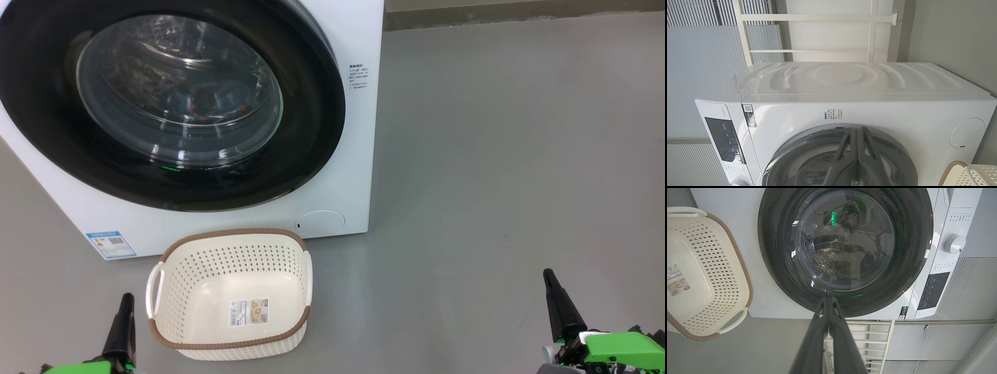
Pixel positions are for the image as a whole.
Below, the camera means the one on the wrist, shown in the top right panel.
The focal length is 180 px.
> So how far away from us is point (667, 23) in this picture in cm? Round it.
102 cm
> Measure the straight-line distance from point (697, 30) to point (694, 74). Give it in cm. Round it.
25 cm
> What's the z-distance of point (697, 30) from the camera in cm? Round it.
101 cm
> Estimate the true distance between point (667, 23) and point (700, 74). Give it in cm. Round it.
30 cm
